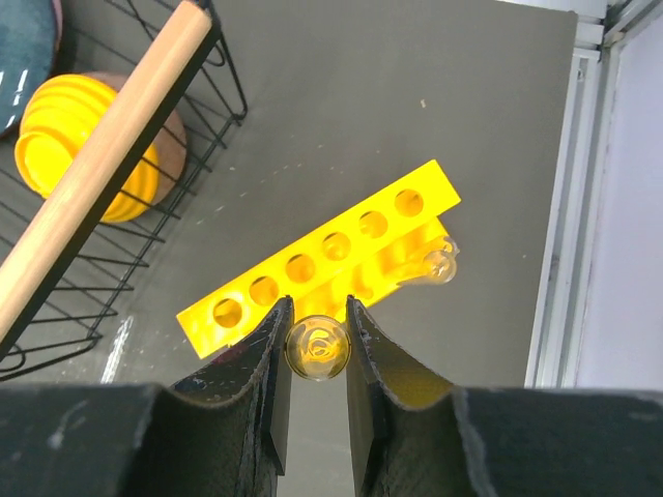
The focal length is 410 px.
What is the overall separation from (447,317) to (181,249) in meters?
0.267

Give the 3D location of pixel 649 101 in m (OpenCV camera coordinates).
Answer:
(0.310, -0.146, 0.391)

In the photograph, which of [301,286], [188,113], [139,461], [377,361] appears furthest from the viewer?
[188,113]

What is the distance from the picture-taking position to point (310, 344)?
0.118 meters

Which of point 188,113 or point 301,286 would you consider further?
point 188,113

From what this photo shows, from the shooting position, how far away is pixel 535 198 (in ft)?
1.315

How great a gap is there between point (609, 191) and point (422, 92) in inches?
8.85

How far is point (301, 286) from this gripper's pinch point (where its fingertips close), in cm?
15.7

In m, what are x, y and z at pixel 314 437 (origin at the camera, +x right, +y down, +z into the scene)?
(-0.016, 0.175, 0.382)

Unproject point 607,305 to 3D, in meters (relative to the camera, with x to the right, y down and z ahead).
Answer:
(0.270, 0.053, 0.393)

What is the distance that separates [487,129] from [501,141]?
18mm

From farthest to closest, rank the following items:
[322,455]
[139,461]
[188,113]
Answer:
[188,113], [322,455], [139,461]

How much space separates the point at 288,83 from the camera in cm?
41.3

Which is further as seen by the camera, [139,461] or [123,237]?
[123,237]

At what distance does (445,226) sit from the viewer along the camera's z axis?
39.9cm

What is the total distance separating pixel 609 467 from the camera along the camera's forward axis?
0.031 metres

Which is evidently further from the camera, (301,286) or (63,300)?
(63,300)

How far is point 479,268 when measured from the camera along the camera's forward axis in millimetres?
395

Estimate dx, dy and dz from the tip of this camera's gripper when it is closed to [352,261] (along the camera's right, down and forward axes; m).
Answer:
(0.020, -0.013, 0.156)

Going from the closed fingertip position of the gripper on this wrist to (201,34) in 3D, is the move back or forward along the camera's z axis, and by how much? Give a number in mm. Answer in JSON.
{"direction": "forward", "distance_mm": 70}

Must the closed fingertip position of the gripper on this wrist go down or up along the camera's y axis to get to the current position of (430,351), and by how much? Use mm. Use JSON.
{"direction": "down", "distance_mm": 75}

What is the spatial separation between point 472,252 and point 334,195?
0.482ft

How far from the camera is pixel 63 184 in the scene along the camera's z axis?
0.204 m

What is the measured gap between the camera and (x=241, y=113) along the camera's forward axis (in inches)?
16.02

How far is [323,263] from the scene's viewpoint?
305 mm

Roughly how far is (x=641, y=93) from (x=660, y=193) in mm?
122

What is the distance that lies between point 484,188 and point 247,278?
0.819ft
